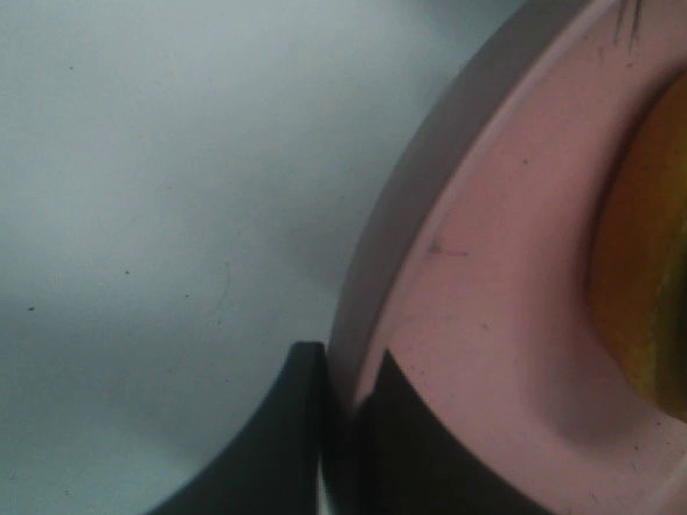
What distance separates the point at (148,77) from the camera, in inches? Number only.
7.9

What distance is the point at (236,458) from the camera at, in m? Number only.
0.076

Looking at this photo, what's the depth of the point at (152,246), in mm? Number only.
219

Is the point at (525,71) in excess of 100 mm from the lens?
no

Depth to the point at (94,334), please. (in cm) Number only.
21.8

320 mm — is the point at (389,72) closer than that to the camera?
yes

